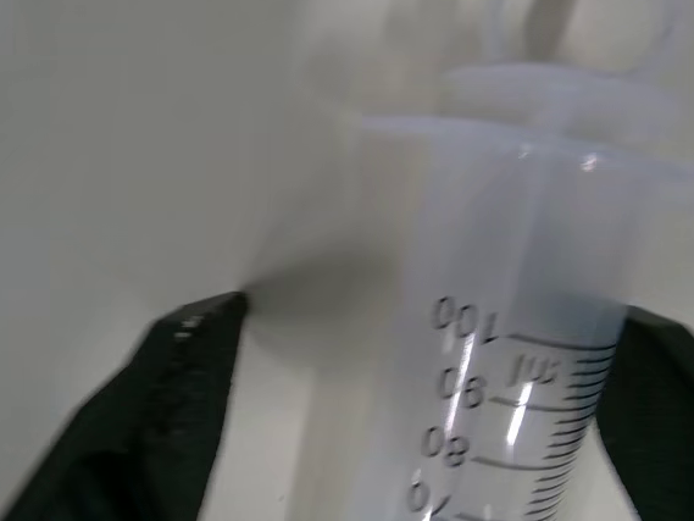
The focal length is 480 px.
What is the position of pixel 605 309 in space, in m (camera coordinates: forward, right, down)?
(0.077, 0.042, 0.008)

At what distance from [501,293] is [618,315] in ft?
0.075

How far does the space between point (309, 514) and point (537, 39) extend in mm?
119

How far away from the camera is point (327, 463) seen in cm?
11.4

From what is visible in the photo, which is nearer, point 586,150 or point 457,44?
point 586,150

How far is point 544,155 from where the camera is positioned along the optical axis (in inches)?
2.71

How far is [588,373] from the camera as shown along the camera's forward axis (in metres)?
0.077

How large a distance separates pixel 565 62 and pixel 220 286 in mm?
86

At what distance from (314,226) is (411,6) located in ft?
0.159

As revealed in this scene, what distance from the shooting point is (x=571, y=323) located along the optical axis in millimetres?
74

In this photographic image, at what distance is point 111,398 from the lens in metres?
0.063

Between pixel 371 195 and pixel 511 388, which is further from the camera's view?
pixel 371 195

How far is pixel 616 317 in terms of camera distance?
78 millimetres

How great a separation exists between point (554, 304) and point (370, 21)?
0.066m

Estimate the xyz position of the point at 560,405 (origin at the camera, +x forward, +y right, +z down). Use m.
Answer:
(0.077, 0.035, 0.024)

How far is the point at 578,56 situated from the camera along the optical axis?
0.094m

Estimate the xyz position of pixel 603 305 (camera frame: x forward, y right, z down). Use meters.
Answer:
(0.076, 0.042, 0.007)

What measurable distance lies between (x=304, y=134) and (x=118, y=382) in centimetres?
6.0

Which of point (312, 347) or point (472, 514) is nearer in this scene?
point (472, 514)

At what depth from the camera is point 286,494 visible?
0.380 ft

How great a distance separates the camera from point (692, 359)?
6.7 cm
